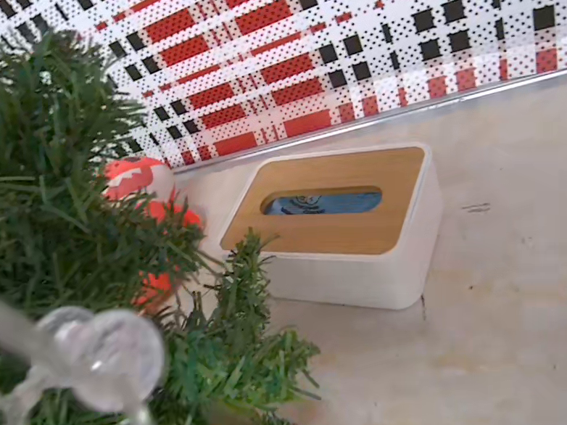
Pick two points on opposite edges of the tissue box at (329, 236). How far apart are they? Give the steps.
True size ≈ 13.7 cm
Edges: (323, 302), (338, 149)
Size in pixels = √((338 - 323)² + (302 - 149)²) = 154 px
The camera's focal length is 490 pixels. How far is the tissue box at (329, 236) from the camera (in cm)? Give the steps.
Distance = focal length · true size / size in pixels = 490 · 13.7 / 154 = 43.6 cm
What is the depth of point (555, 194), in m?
0.394
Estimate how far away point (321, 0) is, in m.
0.542
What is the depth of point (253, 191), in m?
0.488
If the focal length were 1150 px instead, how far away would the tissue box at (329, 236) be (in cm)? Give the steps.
Distance = focal length · true size / size in pixels = 1150 · 13.7 / 154 = 102.3 cm
